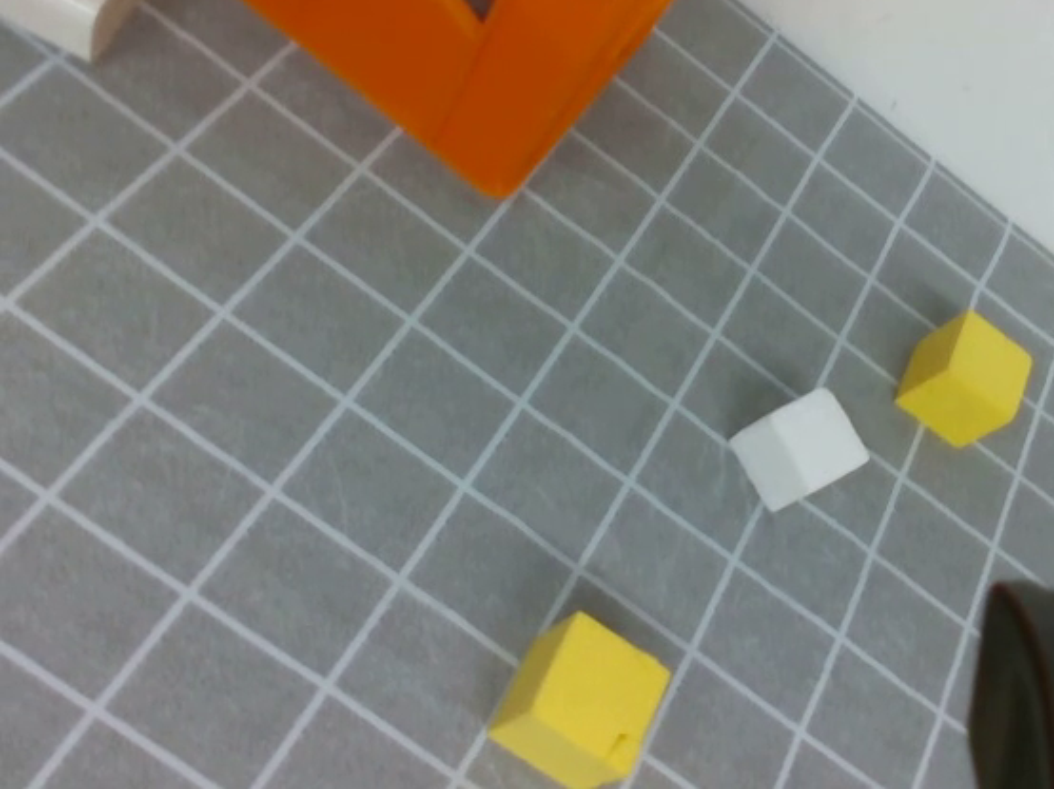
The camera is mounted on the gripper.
Operator: After turning the picture upside down, would the yellow cube located at (x=581, y=704) end up nearer the top edge than the white cube located at (x=801, y=447)?
Robot: yes
Operator: If an object at the centre and the white cube located at (x=801, y=447) were listed from right to left, would the white cube located at (x=801, y=447) be listed before or after the centre object?
Robot: before
